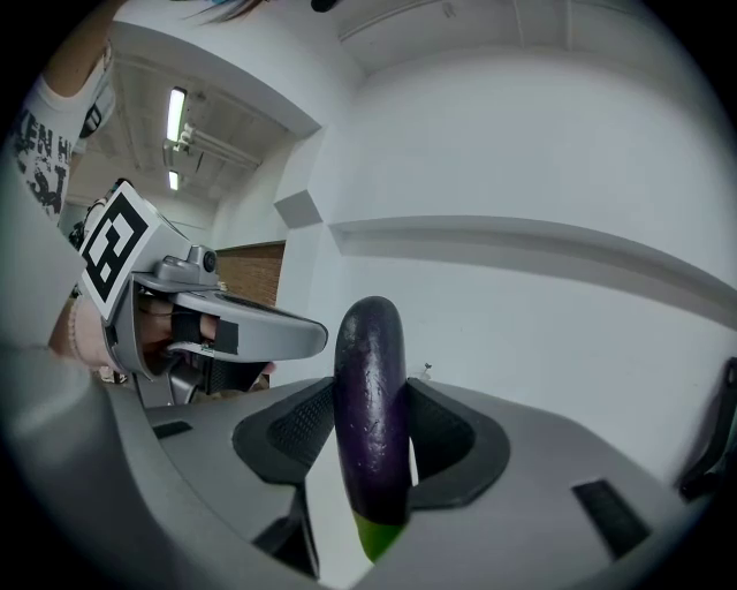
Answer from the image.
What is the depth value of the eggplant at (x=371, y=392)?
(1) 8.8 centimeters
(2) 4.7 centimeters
1
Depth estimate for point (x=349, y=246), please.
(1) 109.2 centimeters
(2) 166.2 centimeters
1
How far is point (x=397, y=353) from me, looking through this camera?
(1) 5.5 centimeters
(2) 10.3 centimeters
2
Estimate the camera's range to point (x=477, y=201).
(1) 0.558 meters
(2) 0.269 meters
1
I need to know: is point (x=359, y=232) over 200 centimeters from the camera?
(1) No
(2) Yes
1
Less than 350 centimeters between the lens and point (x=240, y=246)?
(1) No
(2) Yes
2
